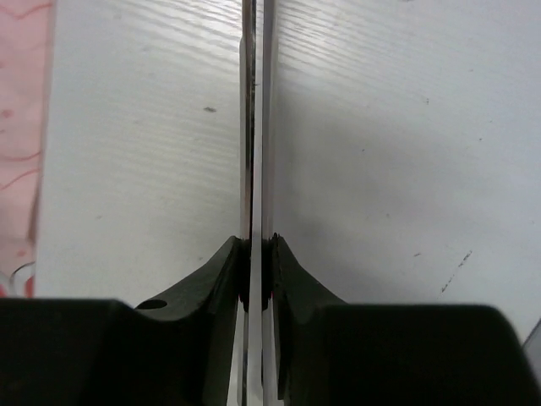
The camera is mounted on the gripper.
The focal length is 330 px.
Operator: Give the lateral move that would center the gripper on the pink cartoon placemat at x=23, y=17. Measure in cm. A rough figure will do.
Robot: 10 left
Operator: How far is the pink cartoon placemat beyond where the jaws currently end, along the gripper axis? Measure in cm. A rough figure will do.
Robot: 6
